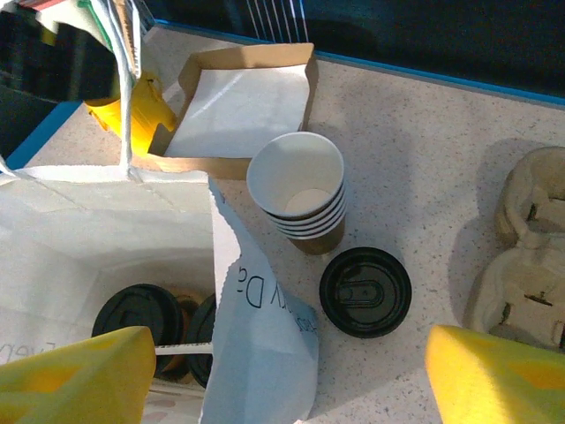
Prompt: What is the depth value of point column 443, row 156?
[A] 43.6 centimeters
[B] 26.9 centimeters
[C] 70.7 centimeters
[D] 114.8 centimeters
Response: A

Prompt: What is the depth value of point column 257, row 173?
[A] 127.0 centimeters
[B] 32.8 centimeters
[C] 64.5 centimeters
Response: B

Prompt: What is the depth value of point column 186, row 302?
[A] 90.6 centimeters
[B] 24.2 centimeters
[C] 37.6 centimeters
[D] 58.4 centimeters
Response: C

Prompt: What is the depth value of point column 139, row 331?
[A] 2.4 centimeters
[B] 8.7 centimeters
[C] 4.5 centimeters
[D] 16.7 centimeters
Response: B

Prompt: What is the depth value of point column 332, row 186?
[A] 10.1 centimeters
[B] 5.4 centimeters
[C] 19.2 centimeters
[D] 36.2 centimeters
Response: D

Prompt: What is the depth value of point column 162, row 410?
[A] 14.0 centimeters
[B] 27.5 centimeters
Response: B

